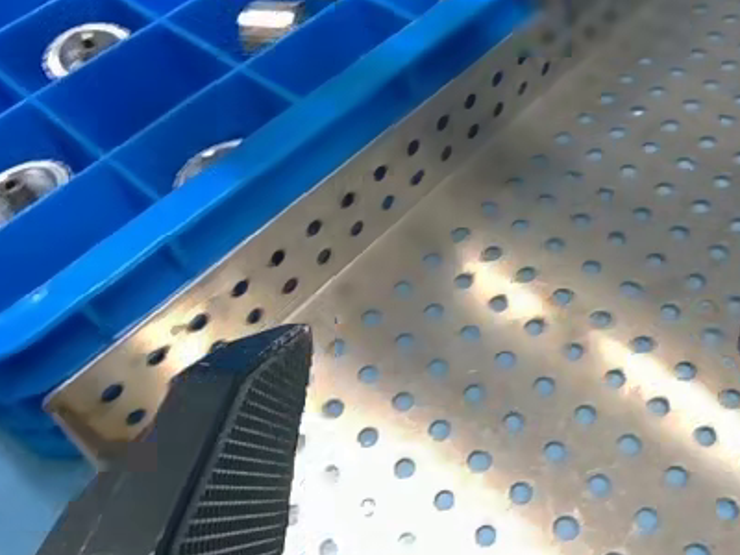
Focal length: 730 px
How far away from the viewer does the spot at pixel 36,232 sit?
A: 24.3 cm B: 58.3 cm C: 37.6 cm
A
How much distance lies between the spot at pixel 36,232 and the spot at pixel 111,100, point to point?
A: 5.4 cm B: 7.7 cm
B
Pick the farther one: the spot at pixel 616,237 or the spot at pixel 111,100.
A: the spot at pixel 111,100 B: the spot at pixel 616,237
A
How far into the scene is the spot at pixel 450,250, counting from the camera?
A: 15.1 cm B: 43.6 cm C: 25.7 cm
C
